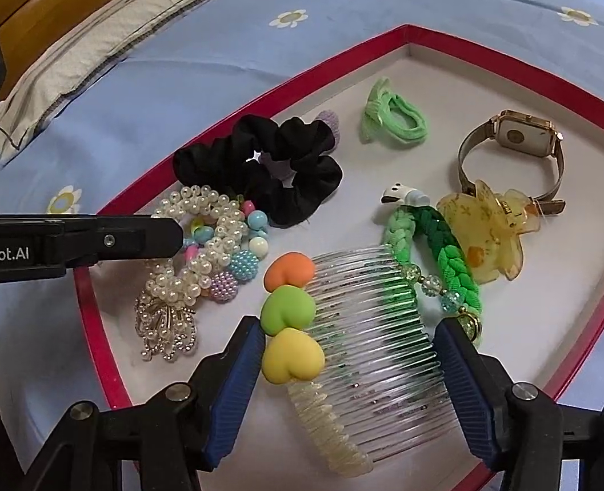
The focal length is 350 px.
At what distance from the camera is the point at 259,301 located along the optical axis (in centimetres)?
15.7

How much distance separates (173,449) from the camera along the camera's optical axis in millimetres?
59

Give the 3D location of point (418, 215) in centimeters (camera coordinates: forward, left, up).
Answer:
(14.5, -5.0, 1.3)

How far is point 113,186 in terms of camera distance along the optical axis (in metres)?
0.242

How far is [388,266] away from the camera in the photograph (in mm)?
124

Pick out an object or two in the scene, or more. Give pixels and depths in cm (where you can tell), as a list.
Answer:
- gold watch [517, 144]: 15.9 cm
- pearls [202, 210]: 17.5 cm
- green hair tie [394, 120]
- clear hair comb [371, 354]
- green braided bracelet [430, 241]
- black scrunchie [276, 172]: 17.0 cm

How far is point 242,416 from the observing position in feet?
0.291

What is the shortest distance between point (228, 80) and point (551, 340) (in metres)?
0.302

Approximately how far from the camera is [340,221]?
0.557 feet

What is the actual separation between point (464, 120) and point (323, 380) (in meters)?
0.170

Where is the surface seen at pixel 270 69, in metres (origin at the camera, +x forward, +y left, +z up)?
(0.276, 0.031, 0.150)

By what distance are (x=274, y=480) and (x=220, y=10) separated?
549mm

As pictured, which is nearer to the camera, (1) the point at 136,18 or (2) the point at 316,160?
(2) the point at 316,160

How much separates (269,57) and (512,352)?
0.983ft

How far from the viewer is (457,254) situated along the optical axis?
128mm

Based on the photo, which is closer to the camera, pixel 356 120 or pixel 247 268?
pixel 247 268

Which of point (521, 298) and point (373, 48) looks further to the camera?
point (373, 48)

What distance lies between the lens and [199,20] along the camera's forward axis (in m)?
0.427
